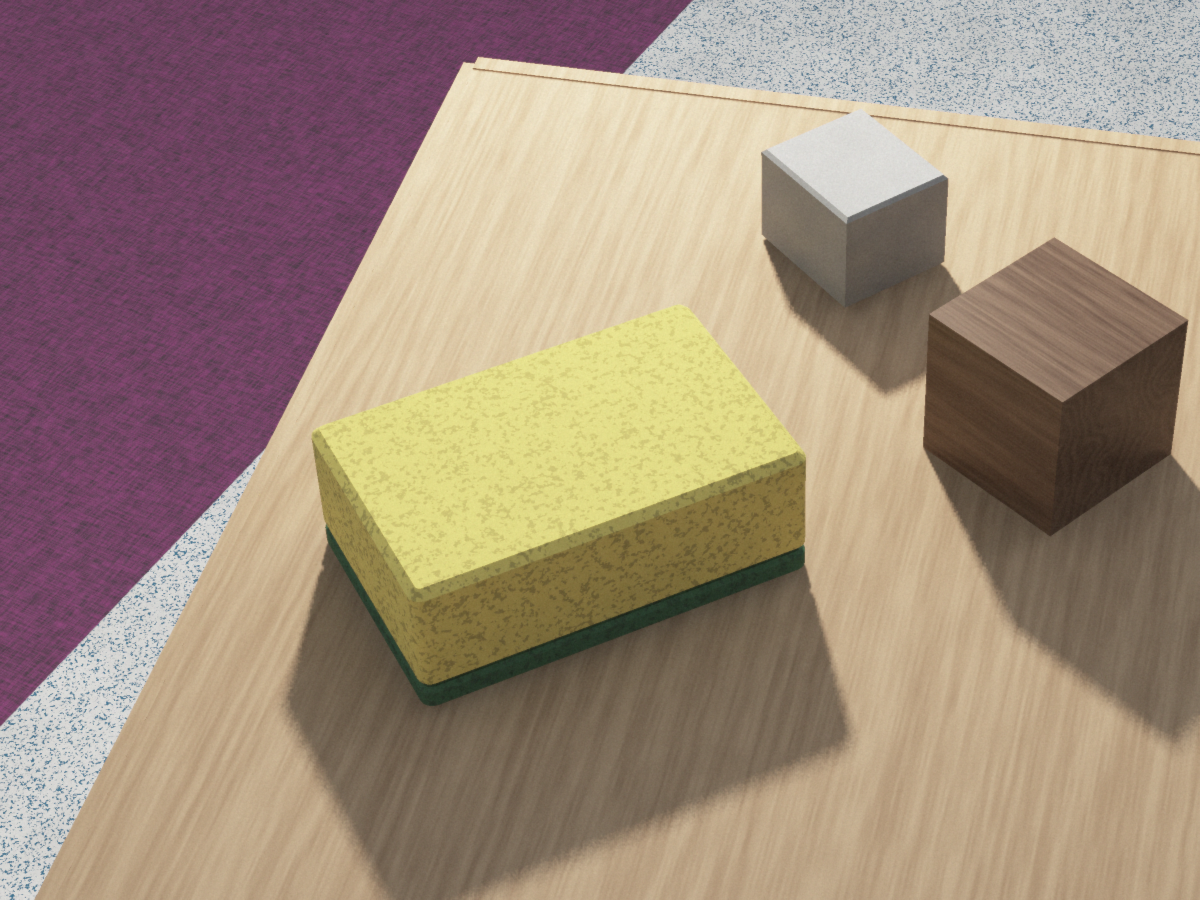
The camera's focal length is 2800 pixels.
Query: Camera distance of the sponge at 560,501?
Result: 2.0 feet
Query: What's the depth of the block at 1052,384 in this frame?
Result: 2.0 feet
Query: Along the viewing direction, how far away is the spot at pixel 1073,43?
Result: 5.5 feet
Query: Tell which is farther away: the spot at pixel 727,327 or the spot at pixel 835,63.
Result: the spot at pixel 835,63
Query: Find the distance between the spot at pixel 59,424 and the camera.
Result: 8.3 feet
